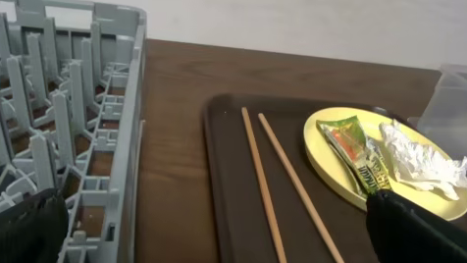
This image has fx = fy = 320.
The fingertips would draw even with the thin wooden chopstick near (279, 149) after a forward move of 0.235 metres.
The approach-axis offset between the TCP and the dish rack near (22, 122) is 0.201 metres.
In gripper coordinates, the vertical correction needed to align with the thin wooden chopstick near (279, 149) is 0.148 metres down.
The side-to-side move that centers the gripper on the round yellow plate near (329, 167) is 0.129 metres right.
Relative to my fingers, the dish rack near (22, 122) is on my left.
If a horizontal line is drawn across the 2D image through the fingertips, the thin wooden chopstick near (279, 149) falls above it.
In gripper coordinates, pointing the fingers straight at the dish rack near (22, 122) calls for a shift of 0.193 metres left and 0.091 metres down.
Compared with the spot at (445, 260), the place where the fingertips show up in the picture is higher.
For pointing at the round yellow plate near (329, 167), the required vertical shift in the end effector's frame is down.
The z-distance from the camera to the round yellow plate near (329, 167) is 0.359 metres.
